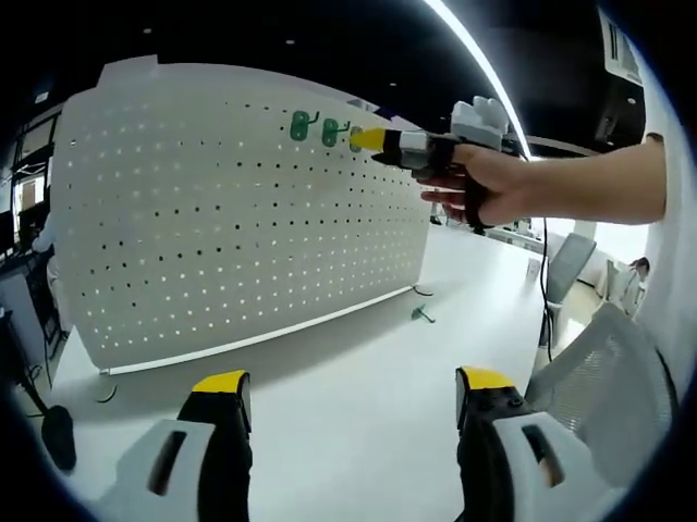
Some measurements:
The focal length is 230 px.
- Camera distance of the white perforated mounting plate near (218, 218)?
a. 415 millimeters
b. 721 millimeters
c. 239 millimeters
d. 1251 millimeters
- c
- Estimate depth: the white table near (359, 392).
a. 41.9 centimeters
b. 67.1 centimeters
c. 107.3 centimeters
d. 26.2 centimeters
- d
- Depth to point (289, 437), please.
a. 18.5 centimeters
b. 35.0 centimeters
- a
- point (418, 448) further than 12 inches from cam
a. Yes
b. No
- b
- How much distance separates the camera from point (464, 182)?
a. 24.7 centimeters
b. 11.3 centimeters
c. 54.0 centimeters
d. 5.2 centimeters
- a
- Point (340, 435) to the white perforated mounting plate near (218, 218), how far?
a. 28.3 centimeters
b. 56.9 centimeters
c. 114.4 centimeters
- a
